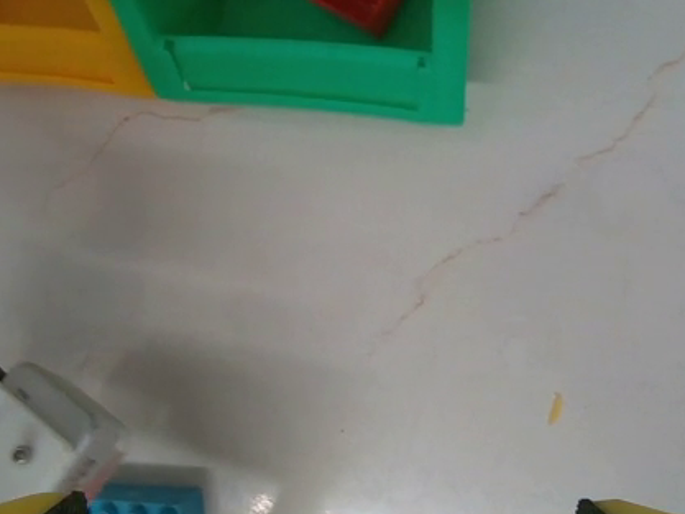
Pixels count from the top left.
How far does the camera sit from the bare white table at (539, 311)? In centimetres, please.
24.7 cm
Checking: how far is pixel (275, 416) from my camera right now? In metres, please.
0.285 m
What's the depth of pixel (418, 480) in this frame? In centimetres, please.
26.7 cm
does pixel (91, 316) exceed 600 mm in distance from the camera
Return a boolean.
false
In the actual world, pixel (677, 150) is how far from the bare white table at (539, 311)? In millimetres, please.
73 mm
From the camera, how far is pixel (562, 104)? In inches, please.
9.5 in
